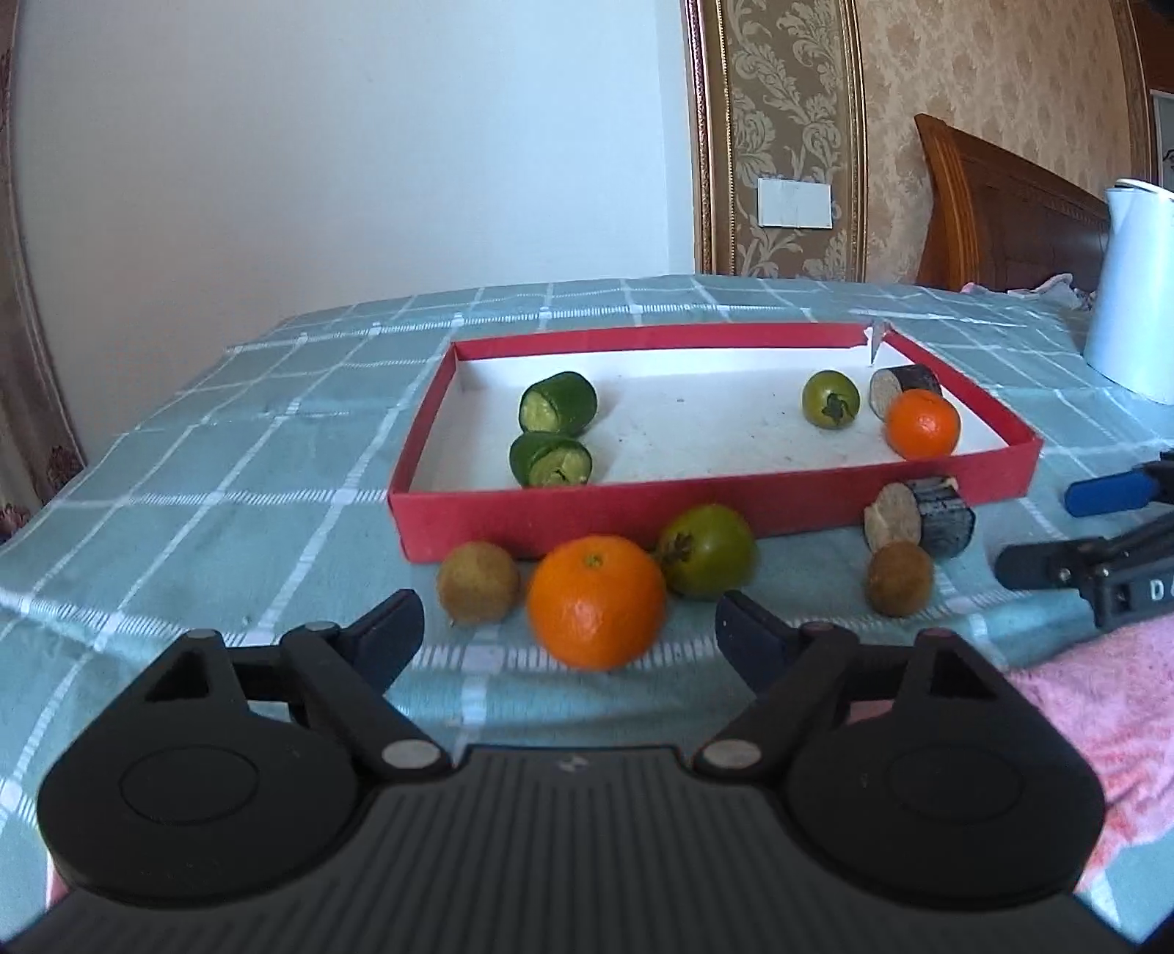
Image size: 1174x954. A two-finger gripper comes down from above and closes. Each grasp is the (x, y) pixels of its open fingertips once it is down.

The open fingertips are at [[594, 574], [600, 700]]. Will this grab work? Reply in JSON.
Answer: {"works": true}

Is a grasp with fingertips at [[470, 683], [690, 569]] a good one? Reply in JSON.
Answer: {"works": false, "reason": "blocked"}

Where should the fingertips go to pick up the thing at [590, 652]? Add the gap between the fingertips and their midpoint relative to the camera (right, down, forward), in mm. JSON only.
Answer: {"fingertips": [[514, 625], [682, 638]], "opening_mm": 53, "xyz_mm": [8, 52, 164]}

